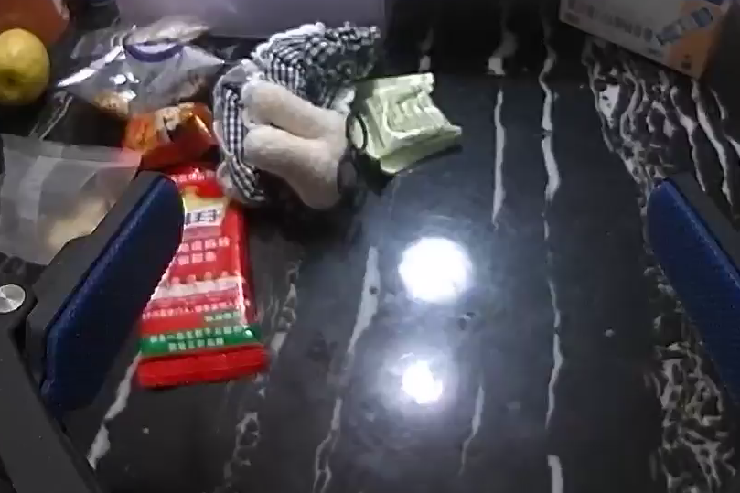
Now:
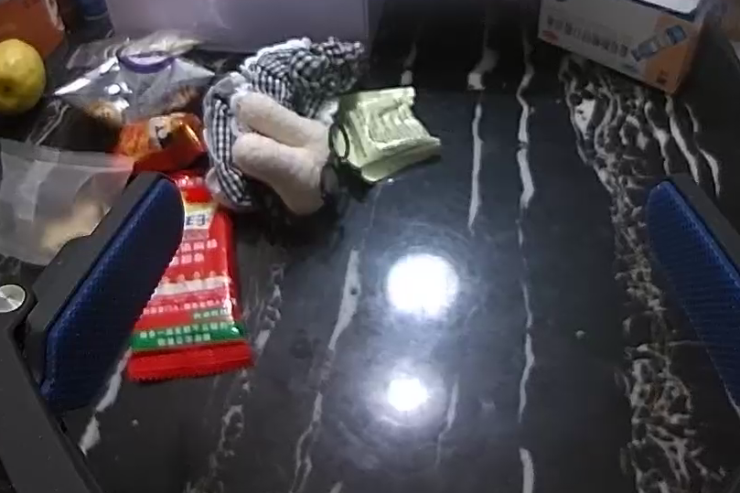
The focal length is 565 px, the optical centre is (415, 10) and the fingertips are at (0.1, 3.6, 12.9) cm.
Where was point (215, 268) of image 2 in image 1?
[228, 268]
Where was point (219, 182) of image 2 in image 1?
[231, 176]
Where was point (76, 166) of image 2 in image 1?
[81, 161]
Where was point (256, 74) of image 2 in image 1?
[268, 61]
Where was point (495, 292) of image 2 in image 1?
[520, 289]
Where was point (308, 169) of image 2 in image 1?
[324, 163]
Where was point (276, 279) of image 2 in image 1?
[292, 278]
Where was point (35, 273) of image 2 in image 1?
[36, 272]
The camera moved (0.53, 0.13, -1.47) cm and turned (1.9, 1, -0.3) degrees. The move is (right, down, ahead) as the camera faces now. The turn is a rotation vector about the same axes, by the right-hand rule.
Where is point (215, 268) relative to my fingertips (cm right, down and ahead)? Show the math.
In image 1: (228, 268)
Lens distortion: too large to triangulate
Depth by eye ≈ 24.2 cm
Right of the camera ≈ -9.7 cm
Down from the camera ≈ 12.6 cm
Offset = (right, down, depth) - fingertips = (-9.7, 12.6, 24.2) - (0.1, 3.6, 12.9) = (-9.8, 9.0, 11.3) cm
Is that point where the fingertips would close? no
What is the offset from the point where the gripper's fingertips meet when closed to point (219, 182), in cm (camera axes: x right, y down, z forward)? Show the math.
In image 1: (231, 176)
Lens distortion: too large to triangulate
Depth by eye ≈ 27.3 cm
Right of the camera ≈ -10.2 cm
Down from the camera ≈ 9.0 cm
Offset = (right, down, depth) - fingertips = (-10.2, 9.0, 27.3) - (0.1, 3.6, 12.9) = (-10.3, 5.4, 14.4) cm
Is that point where the fingertips would close? no
